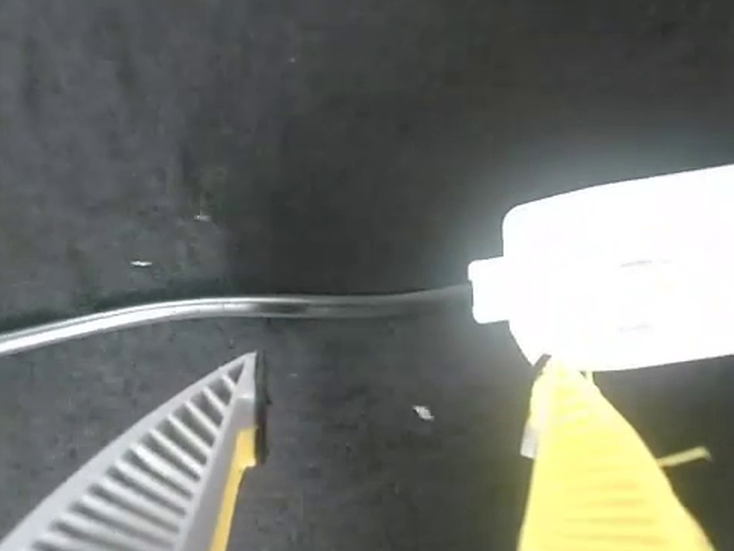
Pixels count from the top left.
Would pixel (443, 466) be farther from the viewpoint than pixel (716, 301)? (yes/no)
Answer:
yes
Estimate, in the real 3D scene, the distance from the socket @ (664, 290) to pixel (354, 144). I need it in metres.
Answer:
0.060 meters
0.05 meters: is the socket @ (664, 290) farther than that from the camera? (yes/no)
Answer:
yes
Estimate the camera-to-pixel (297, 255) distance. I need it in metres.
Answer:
0.135 meters
